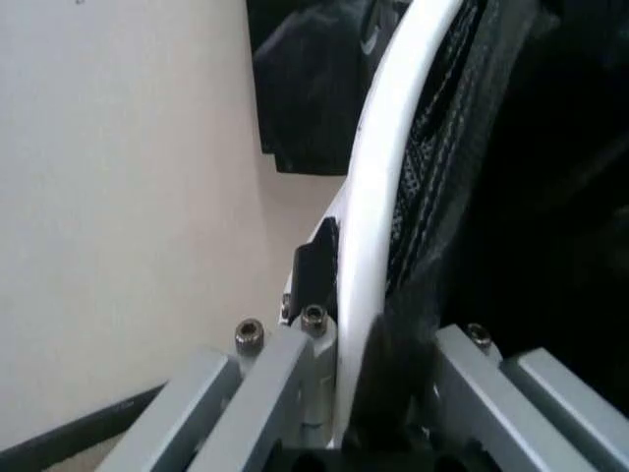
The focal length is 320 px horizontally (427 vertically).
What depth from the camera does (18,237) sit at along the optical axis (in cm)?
37.2

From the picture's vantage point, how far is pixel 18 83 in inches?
12.37

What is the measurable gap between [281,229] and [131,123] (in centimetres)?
23.5

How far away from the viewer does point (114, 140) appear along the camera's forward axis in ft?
1.206

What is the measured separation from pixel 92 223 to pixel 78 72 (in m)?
0.139

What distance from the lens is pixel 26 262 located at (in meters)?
0.387

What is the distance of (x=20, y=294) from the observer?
0.400m

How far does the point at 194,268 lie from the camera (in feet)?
1.576

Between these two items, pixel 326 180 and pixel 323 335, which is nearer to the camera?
pixel 323 335

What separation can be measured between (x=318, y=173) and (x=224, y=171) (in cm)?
13.6

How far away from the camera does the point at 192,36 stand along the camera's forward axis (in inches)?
13.91

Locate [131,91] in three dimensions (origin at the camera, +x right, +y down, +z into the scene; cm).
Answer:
(-20.3, -12.4, 35.4)

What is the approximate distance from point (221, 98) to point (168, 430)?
37.7 centimetres

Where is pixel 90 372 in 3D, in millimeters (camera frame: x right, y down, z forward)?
(-342, 153, 486)

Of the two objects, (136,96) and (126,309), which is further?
(126,309)

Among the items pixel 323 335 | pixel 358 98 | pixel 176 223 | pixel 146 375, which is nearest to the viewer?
pixel 323 335

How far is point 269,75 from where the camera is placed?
341 millimetres

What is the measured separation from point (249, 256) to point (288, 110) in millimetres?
214

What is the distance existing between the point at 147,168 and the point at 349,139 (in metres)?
0.251

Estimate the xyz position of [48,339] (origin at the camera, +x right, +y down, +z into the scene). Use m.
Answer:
(-0.368, 0.105, 0.439)

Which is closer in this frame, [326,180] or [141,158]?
[141,158]

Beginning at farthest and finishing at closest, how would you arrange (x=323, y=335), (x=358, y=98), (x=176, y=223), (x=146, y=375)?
(x=146, y=375)
(x=176, y=223)
(x=358, y=98)
(x=323, y=335)

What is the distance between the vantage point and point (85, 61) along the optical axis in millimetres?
326
